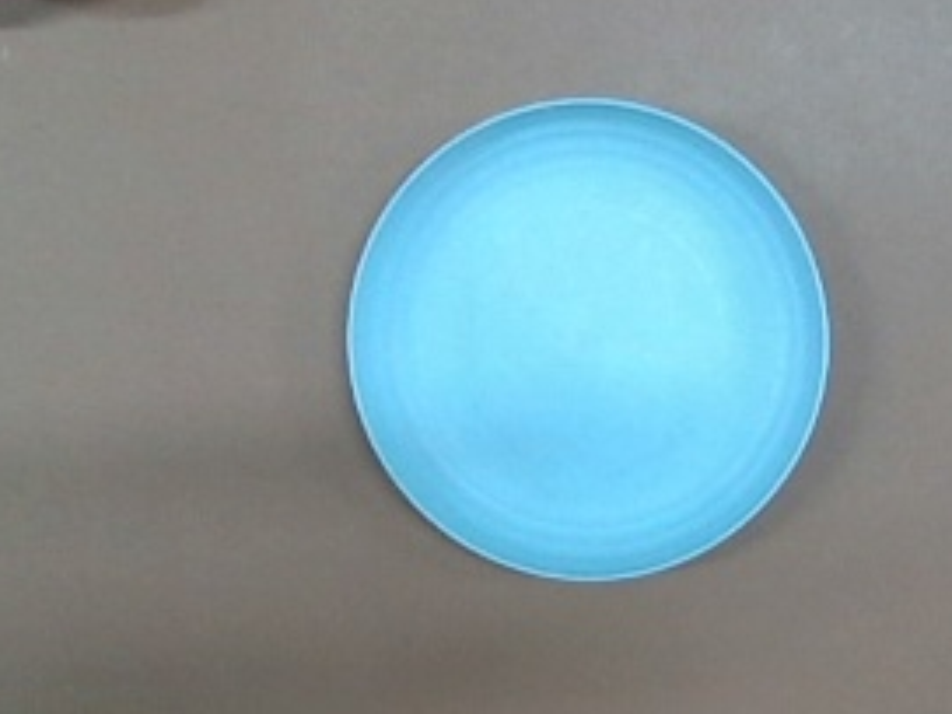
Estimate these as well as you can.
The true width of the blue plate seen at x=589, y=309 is 20.3 cm.
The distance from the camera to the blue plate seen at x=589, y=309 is 58.1 cm.
